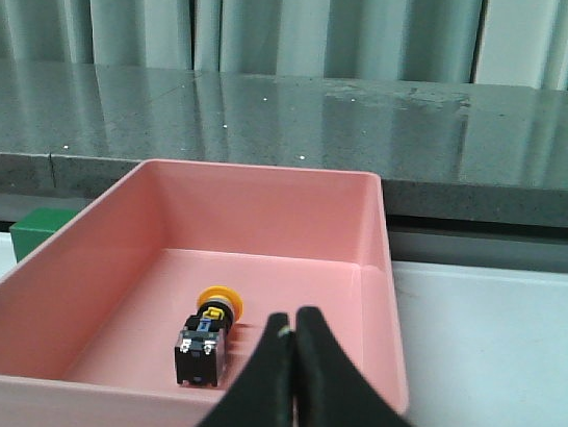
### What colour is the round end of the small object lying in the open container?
It is yellow.

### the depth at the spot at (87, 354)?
Depth: 0.394 m.

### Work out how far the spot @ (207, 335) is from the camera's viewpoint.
About 0.359 m.

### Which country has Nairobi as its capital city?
Kenya

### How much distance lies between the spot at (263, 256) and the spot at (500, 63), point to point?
Close to 0.771 m.

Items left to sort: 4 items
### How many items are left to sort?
There are 4 items left to sort.

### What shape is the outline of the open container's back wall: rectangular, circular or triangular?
Rectangular

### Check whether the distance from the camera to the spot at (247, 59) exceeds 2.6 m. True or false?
false

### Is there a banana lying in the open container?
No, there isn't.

